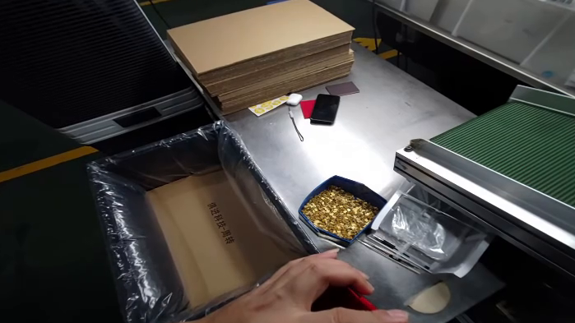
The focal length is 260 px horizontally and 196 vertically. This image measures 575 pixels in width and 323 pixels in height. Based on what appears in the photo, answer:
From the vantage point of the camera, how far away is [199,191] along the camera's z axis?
33.10 inches

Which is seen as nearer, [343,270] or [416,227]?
[343,270]

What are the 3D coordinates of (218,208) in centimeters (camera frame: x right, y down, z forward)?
(-20.7, 18.9, 79.6)

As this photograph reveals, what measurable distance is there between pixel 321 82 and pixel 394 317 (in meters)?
0.894

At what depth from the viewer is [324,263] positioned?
0.625 ft

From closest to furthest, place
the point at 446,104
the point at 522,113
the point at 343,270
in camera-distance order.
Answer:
the point at 343,270 < the point at 522,113 < the point at 446,104

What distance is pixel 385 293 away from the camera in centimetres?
51.5

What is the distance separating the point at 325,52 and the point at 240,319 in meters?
0.882

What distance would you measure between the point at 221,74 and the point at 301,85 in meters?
0.263

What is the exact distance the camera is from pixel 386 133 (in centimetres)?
77.1

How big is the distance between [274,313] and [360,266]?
0.456m

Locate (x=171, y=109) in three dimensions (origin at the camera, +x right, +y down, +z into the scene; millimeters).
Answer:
(-532, -318, 1241)

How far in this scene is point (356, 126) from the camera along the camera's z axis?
0.796 meters

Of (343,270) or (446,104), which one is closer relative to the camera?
(343,270)

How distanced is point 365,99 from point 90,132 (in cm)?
116.6

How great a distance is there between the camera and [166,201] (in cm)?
83.2

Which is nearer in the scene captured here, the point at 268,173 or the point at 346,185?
the point at 346,185

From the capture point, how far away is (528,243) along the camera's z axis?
366 mm

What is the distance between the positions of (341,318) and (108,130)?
138.4cm

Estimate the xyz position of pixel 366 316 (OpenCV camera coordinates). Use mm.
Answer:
(51, 133, 161)

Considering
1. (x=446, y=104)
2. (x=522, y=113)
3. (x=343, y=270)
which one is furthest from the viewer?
(x=446, y=104)

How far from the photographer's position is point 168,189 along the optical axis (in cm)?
85.8

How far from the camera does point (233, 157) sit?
68.2 centimetres
